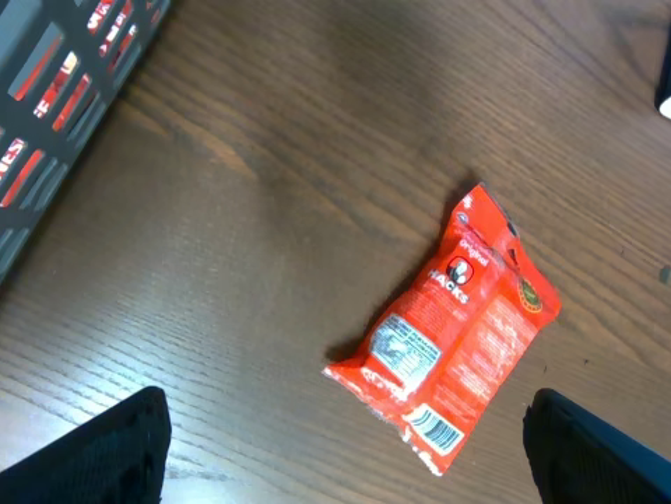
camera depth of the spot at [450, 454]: 30.3 cm
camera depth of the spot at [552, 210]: 35.1 cm
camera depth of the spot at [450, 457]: 30.5 cm
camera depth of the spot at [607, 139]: 36.4 cm
